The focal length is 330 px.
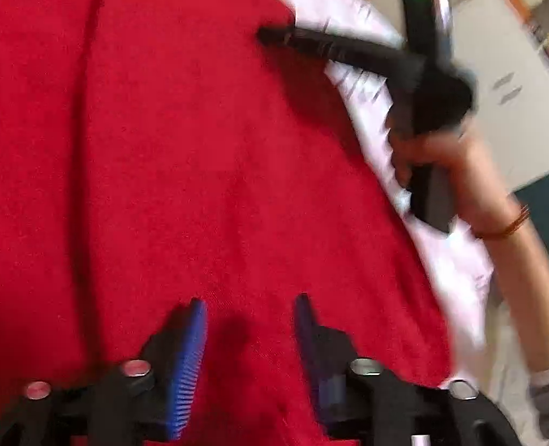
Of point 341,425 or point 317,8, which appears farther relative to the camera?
point 317,8

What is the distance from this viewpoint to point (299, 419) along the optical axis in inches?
5.93

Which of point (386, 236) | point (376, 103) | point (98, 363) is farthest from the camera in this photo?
point (376, 103)

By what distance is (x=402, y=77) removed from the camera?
0.18 metres

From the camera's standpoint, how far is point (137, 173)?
0.472ft

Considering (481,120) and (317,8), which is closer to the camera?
(317,8)

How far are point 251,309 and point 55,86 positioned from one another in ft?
0.50

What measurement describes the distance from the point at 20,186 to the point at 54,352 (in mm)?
70

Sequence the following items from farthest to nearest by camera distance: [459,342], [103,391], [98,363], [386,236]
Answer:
[459,342], [386,236], [98,363], [103,391]

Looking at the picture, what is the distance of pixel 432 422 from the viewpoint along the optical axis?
66 mm

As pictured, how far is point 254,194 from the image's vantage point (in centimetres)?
18.3

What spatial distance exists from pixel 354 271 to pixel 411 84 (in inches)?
5.06

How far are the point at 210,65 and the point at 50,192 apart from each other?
0.14 m

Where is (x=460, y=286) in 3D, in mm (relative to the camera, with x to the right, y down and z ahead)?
(248, 83, 384)

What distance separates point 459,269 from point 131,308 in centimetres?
41.7

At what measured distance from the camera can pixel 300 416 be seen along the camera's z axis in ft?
0.50

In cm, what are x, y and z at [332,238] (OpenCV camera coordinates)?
(3.7, 1.0, 21.4)

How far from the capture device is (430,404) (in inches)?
2.75

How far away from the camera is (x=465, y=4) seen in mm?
1327

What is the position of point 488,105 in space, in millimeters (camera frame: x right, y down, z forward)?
(1243, -665, 1533)

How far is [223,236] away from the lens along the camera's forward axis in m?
0.16

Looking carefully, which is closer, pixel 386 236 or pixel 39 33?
pixel 39 33
